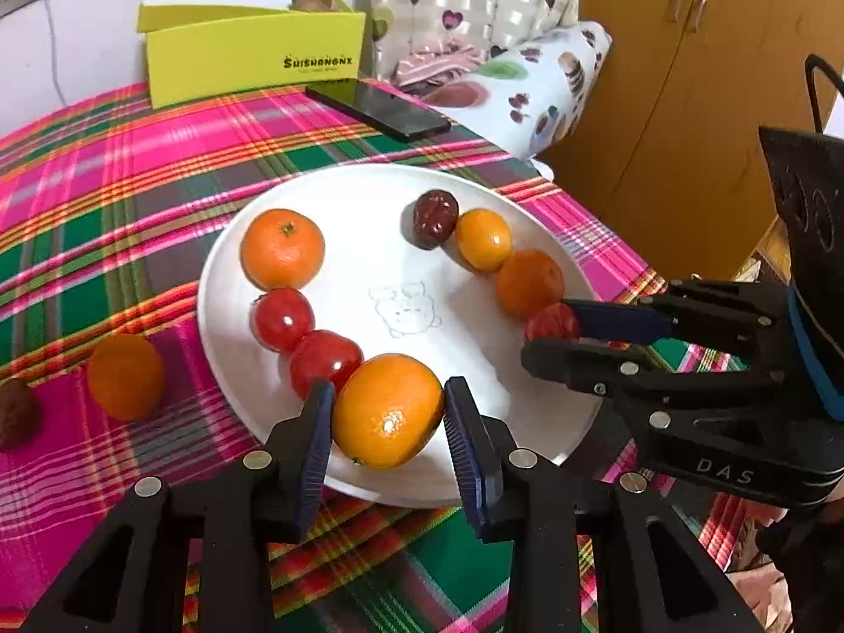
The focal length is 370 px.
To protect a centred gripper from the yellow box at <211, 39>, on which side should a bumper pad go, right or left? Left
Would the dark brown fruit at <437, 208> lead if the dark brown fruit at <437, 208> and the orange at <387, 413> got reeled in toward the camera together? No
